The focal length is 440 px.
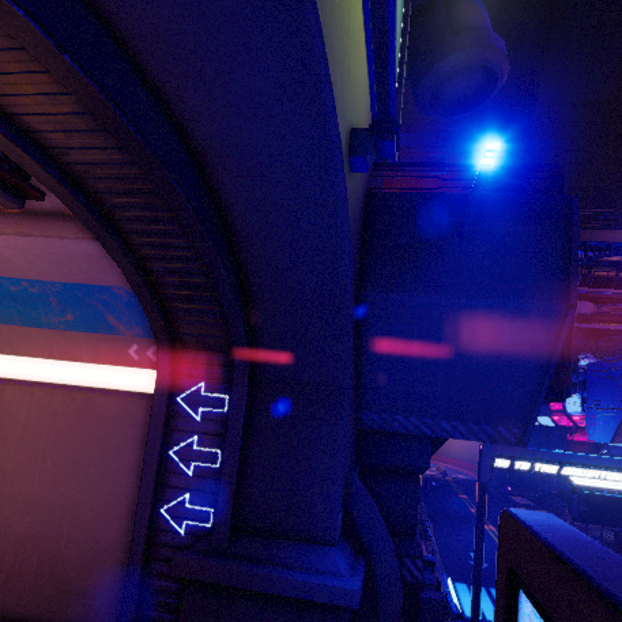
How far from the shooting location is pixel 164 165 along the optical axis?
6918 millimetres

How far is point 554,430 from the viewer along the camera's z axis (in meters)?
52.7

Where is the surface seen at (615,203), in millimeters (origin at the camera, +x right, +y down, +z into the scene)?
(52046, -17982, 74355)

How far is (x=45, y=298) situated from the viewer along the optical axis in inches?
472

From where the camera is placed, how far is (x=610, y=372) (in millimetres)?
30101

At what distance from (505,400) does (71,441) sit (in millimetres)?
12207

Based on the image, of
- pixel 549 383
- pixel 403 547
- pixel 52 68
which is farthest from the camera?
pixel 403 547

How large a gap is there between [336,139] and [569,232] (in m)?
6.67

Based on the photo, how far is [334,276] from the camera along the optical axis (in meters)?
9.66

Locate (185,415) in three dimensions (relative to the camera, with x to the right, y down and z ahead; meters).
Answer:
(-3.26, 2.79, 11.32)

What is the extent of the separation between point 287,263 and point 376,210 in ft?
10.4

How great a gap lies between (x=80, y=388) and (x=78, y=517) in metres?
3.56

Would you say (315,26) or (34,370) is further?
(34,370)

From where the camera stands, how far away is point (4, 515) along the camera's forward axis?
39.0ft

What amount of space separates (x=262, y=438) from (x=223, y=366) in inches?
83.3

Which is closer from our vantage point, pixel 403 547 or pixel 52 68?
pixel 52 68

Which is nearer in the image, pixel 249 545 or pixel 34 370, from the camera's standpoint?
pixel 249 545

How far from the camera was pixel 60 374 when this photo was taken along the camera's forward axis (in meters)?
13.0

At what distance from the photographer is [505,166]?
11.6m

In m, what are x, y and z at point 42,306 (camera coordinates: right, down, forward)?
(-7.22, -0.04, 12.13)

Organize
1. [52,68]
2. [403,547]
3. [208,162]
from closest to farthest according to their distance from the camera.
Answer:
[52,68], [208,162], [403,547]

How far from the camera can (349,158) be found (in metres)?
7.87

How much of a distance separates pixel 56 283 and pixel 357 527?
1012 centimetres
